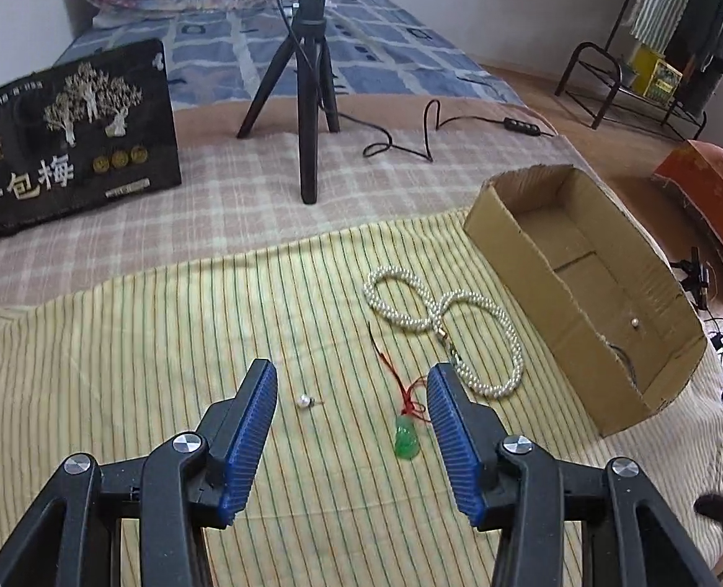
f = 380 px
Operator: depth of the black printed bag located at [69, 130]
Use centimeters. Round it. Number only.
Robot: 24
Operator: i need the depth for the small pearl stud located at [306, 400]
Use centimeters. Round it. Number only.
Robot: 25
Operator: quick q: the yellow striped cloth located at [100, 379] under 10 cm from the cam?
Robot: nope
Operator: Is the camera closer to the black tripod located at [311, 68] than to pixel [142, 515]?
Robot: nope
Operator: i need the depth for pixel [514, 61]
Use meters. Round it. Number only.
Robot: 1.67
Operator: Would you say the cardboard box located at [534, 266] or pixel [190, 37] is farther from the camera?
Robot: pixel [190, 37]
